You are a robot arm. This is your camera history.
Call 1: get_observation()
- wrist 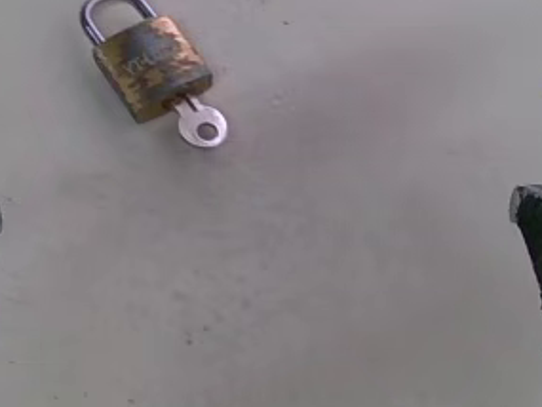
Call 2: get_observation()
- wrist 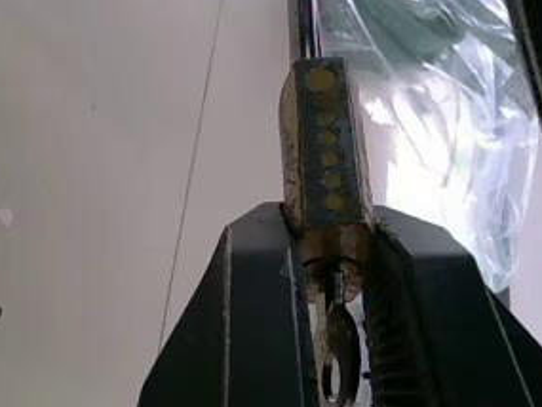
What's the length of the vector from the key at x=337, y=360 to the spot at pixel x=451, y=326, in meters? 0.020 metres
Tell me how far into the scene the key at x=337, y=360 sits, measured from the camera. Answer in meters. 0.087 metres
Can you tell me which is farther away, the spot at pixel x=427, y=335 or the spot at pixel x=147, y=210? the spot at pixel x=147, y=210
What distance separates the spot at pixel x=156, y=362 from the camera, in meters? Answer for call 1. 0.164 metres
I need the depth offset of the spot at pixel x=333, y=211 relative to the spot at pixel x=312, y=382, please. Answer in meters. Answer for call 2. 0.026 metres
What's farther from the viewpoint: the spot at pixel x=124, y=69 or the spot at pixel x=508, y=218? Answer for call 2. the spot at pixel x=508, y=218
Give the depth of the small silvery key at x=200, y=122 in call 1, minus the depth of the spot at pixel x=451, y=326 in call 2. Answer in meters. 0.122 metres
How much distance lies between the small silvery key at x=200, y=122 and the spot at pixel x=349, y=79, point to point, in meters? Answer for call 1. 0.041 metres
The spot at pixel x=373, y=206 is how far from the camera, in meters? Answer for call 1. 0.183 metres
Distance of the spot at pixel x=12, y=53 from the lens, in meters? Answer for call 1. 0.201 metres
